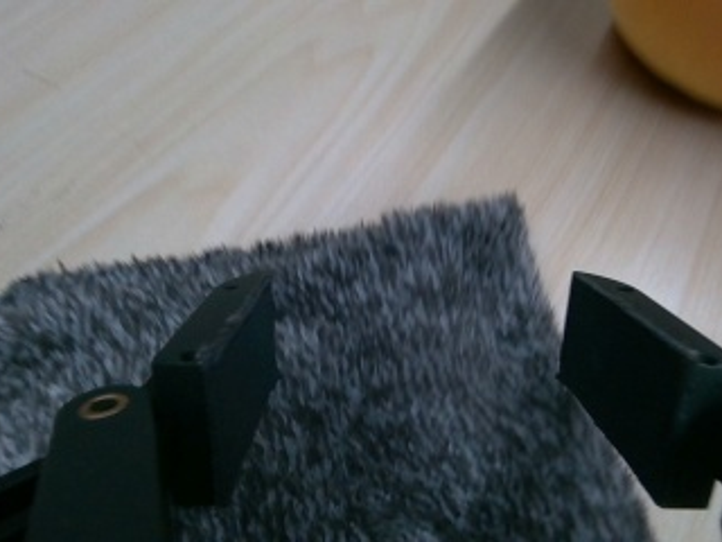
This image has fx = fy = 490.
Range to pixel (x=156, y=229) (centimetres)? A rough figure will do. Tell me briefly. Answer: Along the camera's viewing axis, pixel (x=156, y=229) is 15 centimetres out.
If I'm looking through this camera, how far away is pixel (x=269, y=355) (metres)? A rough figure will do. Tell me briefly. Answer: Pixel (x=269, y=355) has a depth from the camera of 0.09 metres.
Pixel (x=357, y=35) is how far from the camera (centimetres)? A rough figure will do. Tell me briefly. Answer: The range from the camera to pixel (x=357, y=35) is 19 centimetres.
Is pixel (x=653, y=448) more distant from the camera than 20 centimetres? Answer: no
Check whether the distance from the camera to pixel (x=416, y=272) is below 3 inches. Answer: no
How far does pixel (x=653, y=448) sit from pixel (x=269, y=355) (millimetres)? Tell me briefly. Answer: The straight-line distance between pixel (x=269, y=355) and pixel (x=653, y=448) is 64 millimetres.
